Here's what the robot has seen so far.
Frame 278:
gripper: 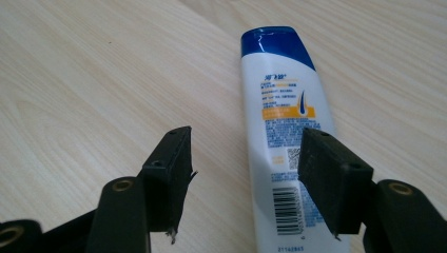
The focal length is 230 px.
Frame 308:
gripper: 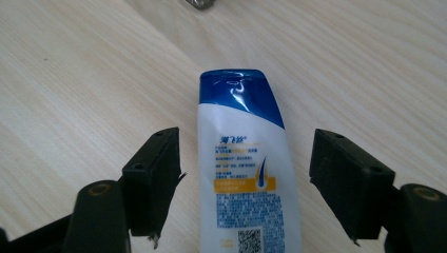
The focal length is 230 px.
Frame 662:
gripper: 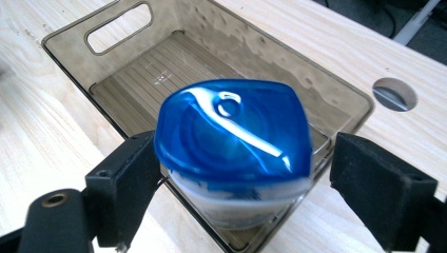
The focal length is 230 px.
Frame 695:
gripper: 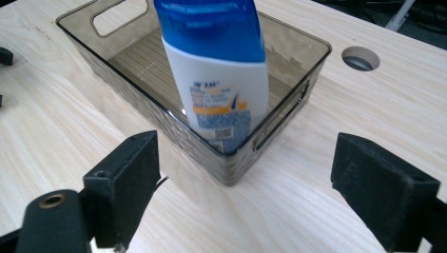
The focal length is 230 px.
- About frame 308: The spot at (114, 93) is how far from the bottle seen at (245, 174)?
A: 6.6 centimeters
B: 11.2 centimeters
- B
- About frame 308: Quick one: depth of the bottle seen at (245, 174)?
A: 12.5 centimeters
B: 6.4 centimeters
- A
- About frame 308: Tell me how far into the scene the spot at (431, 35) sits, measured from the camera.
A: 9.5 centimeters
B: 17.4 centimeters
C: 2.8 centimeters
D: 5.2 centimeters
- B
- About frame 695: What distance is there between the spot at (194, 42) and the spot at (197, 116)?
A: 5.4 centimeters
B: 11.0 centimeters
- A
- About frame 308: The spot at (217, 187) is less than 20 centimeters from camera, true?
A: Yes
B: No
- A
